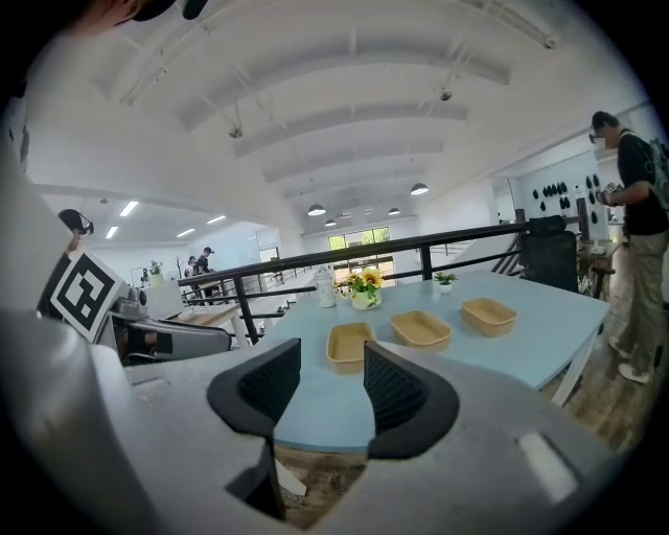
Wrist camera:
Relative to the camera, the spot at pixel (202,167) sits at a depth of 229 centimeters.
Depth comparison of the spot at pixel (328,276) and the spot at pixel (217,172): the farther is the spot at pixel (217,172).
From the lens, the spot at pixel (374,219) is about 640 centimeters away.
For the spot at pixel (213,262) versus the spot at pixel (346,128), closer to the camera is the spot at pixel (346,128).
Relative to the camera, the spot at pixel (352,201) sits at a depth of 591 centimeters.
